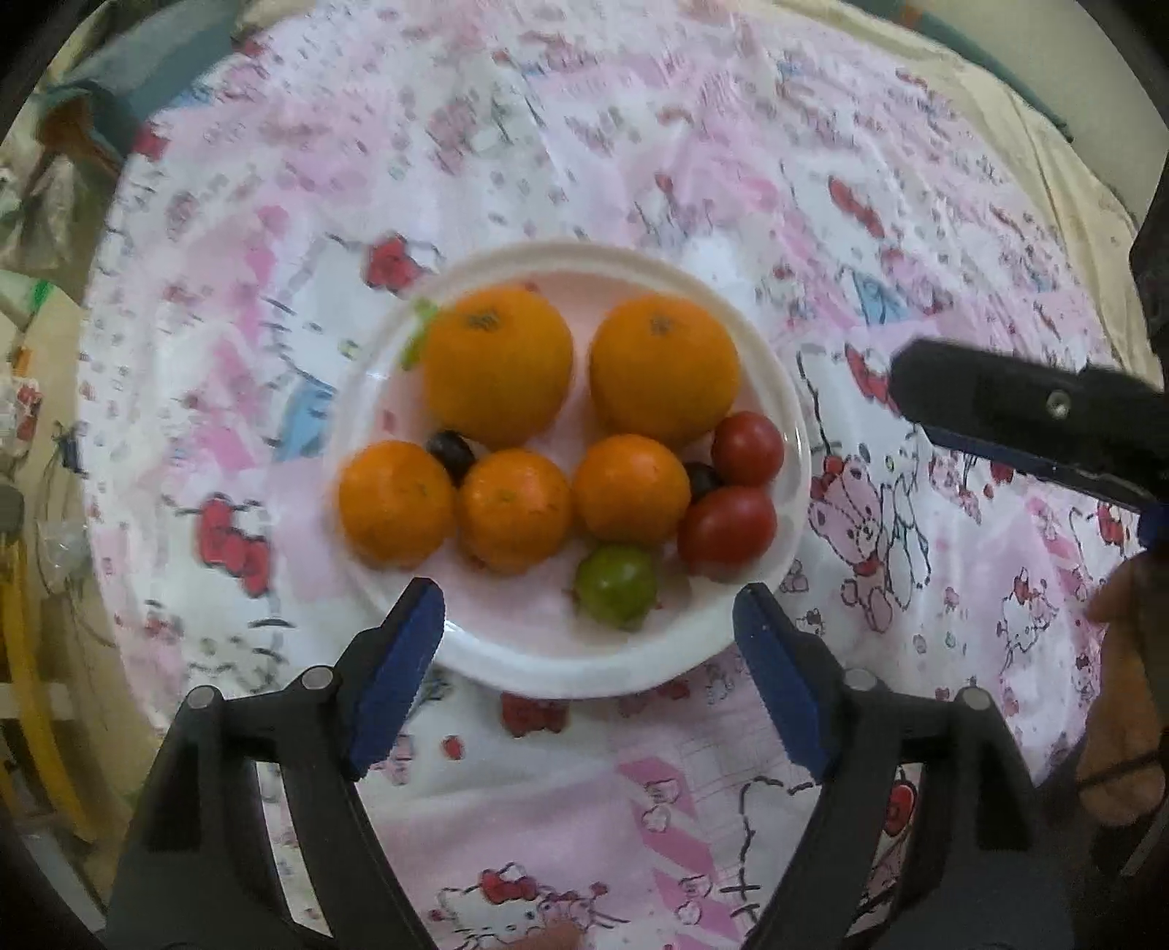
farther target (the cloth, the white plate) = cloth
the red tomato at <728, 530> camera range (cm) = 15.6
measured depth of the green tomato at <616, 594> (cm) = 15.5
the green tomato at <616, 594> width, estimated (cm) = 3.1
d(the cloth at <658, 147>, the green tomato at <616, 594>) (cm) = 27.1
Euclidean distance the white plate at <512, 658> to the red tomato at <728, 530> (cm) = 8.9
